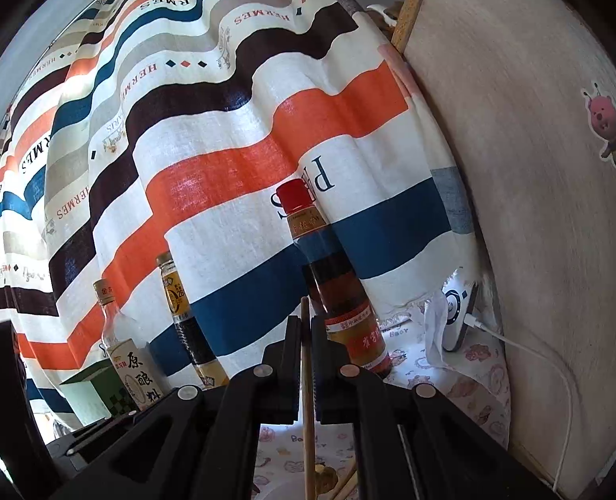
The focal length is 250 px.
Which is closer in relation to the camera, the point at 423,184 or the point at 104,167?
the point at 423,184

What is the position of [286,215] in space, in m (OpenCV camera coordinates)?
(-0.027, -0.043, 0.305)

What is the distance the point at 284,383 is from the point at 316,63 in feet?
1.05

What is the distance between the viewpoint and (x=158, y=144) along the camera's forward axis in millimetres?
218

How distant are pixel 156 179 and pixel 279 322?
207mm

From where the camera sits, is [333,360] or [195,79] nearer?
[333,360]

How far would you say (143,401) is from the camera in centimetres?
24.3

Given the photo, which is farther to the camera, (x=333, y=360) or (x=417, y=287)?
(x=417, y=287)

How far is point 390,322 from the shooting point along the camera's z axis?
1.116 ft

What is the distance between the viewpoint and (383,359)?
25.9 centimetres

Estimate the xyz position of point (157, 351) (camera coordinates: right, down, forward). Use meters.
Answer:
(-0.235, 0.156, 0.303)

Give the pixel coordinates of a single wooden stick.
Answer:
(307, 389)

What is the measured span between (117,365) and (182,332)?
0.433 ft

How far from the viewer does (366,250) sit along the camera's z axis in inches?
9.30

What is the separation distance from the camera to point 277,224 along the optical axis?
0.29 m

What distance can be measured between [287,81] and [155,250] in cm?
27.5

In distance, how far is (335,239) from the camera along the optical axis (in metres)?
0.26

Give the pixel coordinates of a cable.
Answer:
(544, 361)

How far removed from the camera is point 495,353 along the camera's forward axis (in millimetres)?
198
